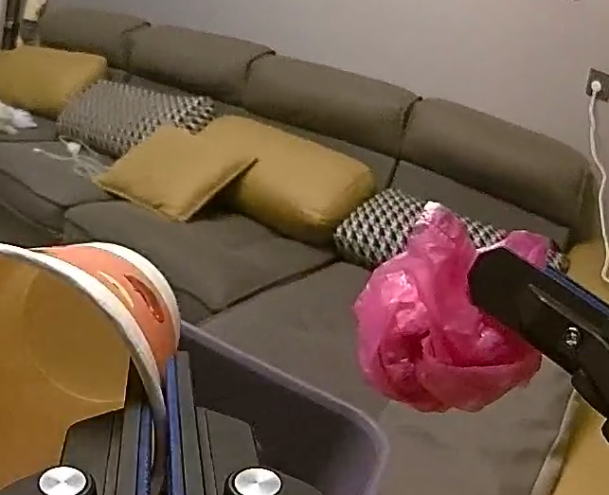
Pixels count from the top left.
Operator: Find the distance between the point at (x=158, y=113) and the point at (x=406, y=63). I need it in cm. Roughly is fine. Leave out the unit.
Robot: 94
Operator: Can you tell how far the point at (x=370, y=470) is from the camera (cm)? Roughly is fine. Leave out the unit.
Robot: 34
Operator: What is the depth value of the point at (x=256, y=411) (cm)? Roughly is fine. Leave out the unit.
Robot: 40
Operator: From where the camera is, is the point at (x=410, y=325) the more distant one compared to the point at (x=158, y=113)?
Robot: no
